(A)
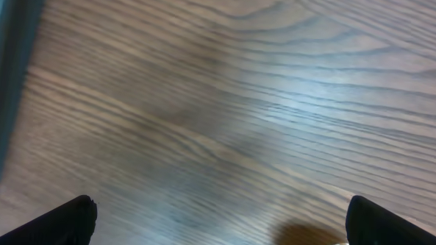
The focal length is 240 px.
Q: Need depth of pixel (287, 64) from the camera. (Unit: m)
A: 0.190 meters from the camera.
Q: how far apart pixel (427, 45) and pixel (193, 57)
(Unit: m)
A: approx 0.182 meters
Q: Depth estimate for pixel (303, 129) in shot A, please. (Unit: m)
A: That's 0.194 meters.
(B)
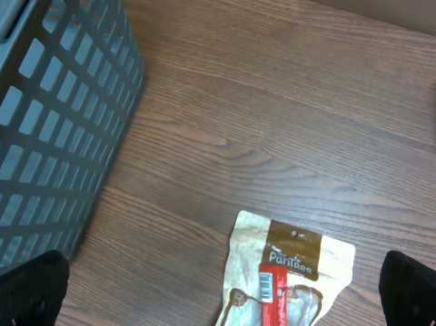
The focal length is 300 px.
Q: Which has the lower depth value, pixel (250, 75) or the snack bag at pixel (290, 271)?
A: That would be the snack bag at pixel (290, 271).
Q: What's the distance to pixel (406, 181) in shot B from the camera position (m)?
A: The camera is 0.390 meters from pixel (406, 181) in shot B.
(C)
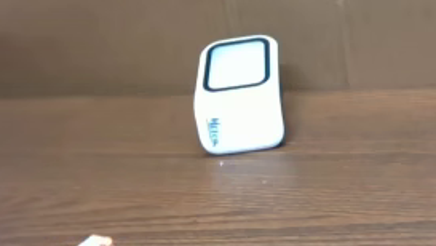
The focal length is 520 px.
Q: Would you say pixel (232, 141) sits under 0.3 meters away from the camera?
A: no
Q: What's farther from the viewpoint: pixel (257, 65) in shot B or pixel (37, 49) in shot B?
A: Pixel (257, 65) in shot B, I'd say.
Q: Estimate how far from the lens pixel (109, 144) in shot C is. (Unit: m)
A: About 0.640 meters.
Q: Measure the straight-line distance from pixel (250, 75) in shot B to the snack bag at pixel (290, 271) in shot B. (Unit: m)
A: Best guess: 0.275 meters.
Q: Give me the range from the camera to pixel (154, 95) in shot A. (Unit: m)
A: Looks like 0.199 meters.
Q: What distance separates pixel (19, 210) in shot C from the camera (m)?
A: Pixel (19, 210) in shot C sits about 0.546 meters away.
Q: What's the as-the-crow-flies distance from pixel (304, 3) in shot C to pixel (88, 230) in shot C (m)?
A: It comes to 0.346 meters.
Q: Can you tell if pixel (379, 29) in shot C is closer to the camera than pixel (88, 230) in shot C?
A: no
